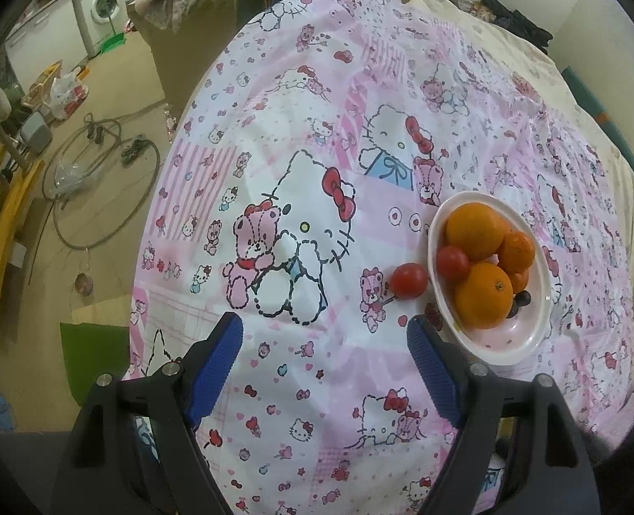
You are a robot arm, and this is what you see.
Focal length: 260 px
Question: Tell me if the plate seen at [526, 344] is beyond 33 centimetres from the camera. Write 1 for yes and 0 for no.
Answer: 0

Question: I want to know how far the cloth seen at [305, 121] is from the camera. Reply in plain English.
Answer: It's about 22.0 centimetres away.

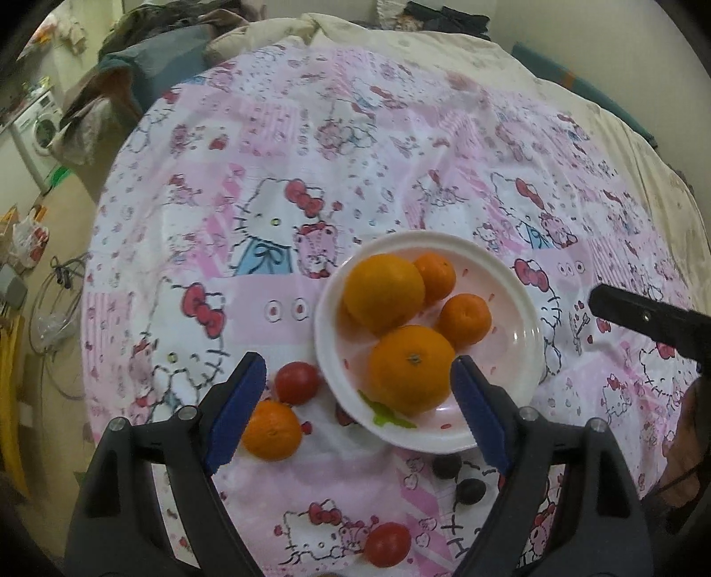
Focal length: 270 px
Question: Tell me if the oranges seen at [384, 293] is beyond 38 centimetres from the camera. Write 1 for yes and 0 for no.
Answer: 0

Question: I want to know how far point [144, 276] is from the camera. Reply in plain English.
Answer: It's about 20.0 centimetres away.

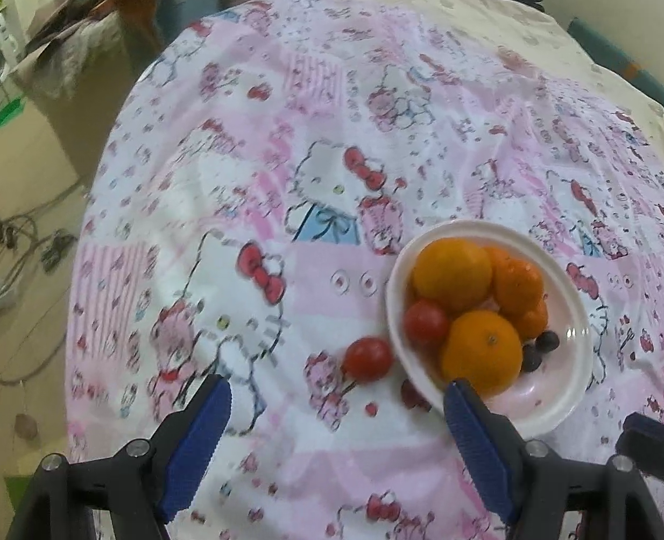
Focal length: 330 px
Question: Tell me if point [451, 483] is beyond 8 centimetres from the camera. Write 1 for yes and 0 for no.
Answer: 1

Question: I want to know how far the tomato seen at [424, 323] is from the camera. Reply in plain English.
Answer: It's about 21.6 centimetres away.

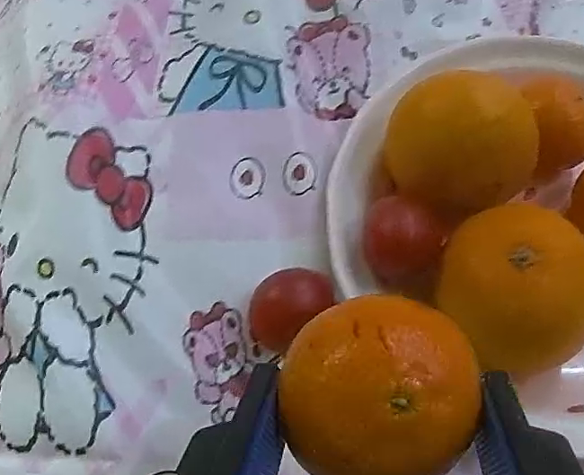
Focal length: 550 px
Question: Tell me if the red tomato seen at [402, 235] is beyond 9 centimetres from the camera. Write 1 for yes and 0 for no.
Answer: 1

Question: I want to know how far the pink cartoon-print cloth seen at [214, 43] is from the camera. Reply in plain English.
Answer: It's about 26.0 centimetres away.

